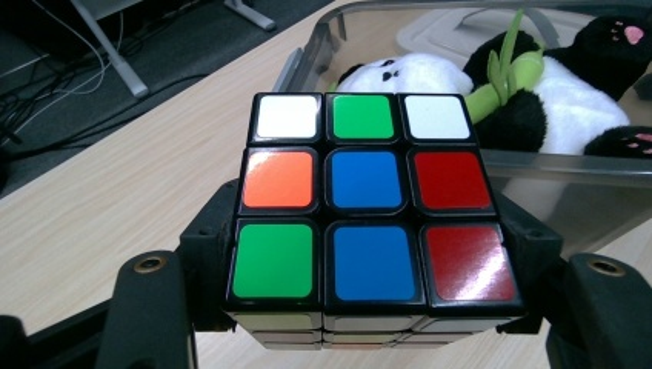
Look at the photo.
Input: does the panda plush @ [537, 85] sit further than 30cm away from the lens
Output: no
Input: depth check: the surface at [514, 94] beyond the surface at [85, 94]?
Output: no
Input: Of the surface at [214, 119] and the surface at [566, 289], which sits deeper in the scene?
Output: the surface at [214, 119]
Input: how far is it the panda plush @ [537, 85] to the surface at [214, 119]
Output: approx. 34cm
Input: camera distance: the surface at [612, 245] less than the surface at [297, 152]?
Output: no
